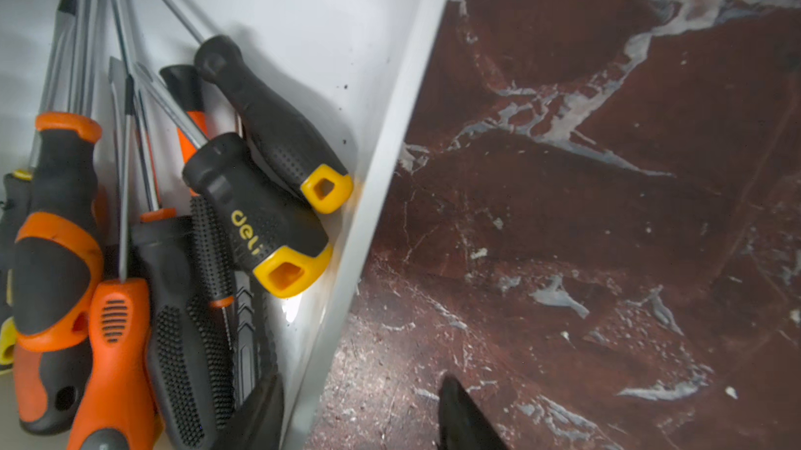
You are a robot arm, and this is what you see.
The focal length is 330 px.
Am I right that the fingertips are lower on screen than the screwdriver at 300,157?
Yep
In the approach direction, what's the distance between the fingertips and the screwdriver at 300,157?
5.0 centimeters
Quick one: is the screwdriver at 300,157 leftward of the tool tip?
Yep
